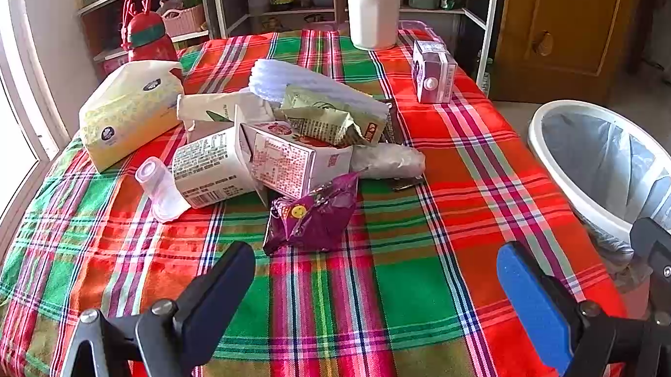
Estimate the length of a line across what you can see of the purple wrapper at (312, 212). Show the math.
Actual size ~ 5.5 cm
Edge pixels: (269, 215), (355, 211)
Apparent size = sqrt((355 - 269)**2 + (215 - 211)**2) = 86 px
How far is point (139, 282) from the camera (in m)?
0.15
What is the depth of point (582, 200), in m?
0.22
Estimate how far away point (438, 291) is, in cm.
16.7
